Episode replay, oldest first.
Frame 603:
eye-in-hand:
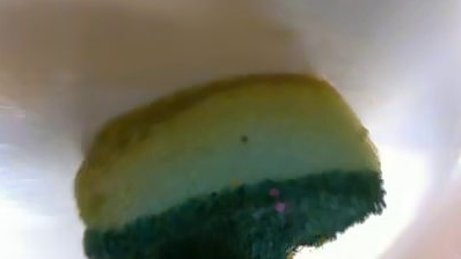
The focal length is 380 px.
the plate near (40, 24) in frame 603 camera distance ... 0.06 metres.
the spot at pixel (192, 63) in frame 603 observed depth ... 0.07 metres.
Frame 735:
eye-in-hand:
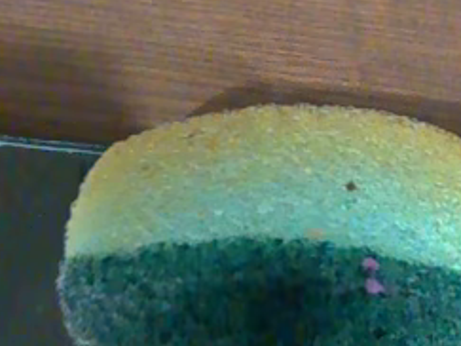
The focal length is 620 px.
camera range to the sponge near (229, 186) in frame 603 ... 0.07 metres.
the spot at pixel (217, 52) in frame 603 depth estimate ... 0.08 metres.
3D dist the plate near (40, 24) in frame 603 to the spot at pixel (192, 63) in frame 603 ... 0.03 metres.
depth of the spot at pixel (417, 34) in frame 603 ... 0.09 metres.
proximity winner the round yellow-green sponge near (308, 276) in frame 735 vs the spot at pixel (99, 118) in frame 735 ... The round yellow-green sponge near (308, 276) in frame 735.
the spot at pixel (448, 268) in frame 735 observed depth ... 0.07 metres.
